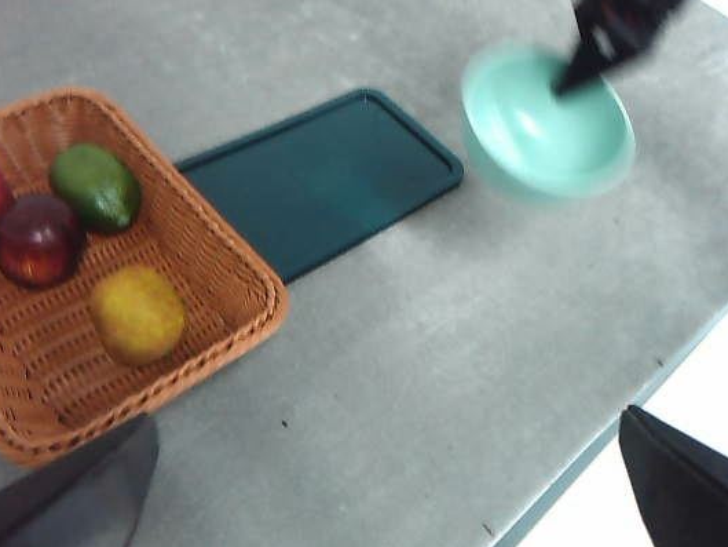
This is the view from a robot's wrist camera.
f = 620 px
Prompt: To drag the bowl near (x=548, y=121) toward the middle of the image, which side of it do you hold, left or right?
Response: Left

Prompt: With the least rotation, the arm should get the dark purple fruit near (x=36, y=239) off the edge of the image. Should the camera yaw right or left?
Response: Right

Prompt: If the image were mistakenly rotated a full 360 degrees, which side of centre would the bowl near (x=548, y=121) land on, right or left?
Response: Right

